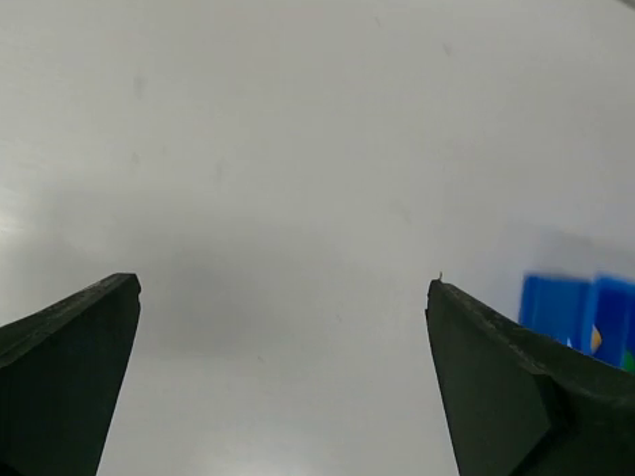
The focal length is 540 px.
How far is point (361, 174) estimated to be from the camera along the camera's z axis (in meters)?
0.475

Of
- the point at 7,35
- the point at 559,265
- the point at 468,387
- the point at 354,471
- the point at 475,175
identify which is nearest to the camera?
the point at 468,387

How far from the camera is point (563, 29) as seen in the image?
597mm

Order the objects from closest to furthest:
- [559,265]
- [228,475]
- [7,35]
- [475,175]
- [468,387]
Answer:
[468,387] < [7,35] < [228,475] < [475,175] < [559,265]

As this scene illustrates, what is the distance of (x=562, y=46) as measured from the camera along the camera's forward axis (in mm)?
596

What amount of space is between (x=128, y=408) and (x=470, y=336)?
339mm

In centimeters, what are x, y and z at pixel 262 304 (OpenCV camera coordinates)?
(-4.5, 5.4, 43.2)

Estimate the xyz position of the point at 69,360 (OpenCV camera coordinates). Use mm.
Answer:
(-50, 25, 106)

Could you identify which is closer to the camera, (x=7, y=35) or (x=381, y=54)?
(x=7, y=35)

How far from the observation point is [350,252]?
0.470m

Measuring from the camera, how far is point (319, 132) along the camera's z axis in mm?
455

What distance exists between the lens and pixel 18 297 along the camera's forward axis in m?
0.352

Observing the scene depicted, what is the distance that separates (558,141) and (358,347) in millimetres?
329

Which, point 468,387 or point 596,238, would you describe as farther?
point 596,238

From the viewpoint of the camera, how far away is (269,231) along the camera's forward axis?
435 mm

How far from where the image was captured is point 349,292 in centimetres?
46.9

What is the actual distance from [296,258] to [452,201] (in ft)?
0.575

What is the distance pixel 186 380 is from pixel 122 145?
0.597 ft

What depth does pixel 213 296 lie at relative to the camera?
1.357 ft

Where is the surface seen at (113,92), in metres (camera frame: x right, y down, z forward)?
(-0.148, -0.105, 0.379)

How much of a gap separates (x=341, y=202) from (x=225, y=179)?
10.5 cm

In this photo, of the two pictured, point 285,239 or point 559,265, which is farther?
point 559,265

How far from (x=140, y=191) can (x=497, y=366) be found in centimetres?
33.9
